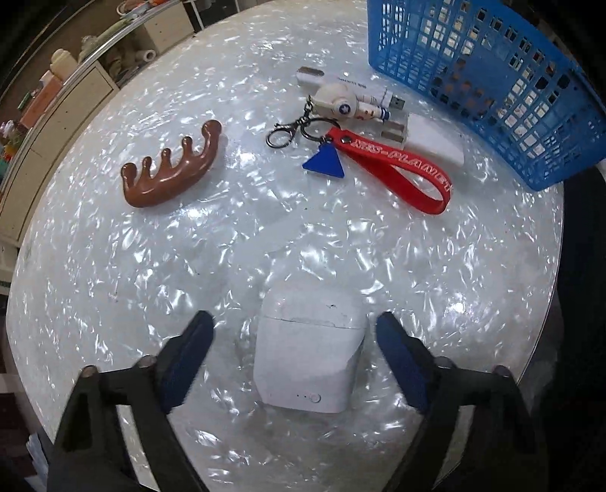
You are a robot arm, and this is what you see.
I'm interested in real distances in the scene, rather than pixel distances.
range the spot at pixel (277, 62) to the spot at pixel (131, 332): 296 mm
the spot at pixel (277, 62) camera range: 193 mm
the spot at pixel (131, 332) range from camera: 138 mm
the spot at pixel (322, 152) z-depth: 149 mm
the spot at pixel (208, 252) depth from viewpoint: 147 mm
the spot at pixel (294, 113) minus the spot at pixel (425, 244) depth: 32 mm
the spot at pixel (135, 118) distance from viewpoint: 194 mm
